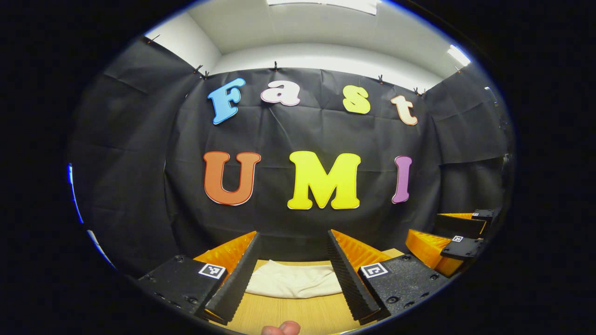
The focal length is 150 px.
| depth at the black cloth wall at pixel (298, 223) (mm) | 631 |
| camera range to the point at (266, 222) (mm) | 626 |
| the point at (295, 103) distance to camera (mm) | 710 |
